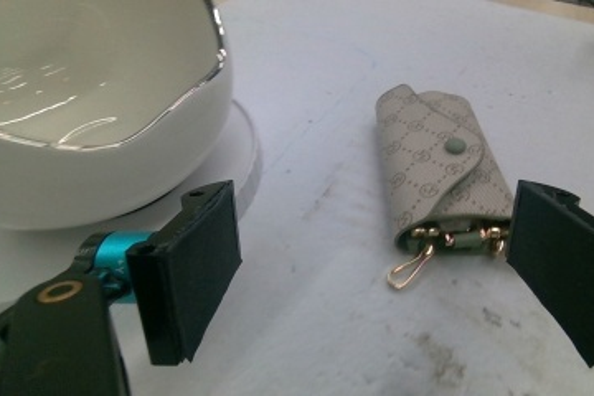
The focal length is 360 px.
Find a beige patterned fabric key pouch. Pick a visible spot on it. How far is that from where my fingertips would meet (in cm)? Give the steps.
Where the fingertips would meet: at (372, 221), depth ≈ 11.4 cm
Beige patterned fabric key pouch: at (449, 195), depth ≈ 16.5 cm
Forward = object depth - fingertip depth = 16.5 - 11.4 = 5.1 cm
Right of the fingertips ≈ 4.0 cm
Down from the fingertips ≈ -0.9 cm
Distance = √(forward² + right² + down²) = √(5.1² + 4.0² + (-0.9)²) = 6.5 cm
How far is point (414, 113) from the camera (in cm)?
20.2
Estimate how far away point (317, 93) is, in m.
0.266
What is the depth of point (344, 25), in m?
0.353
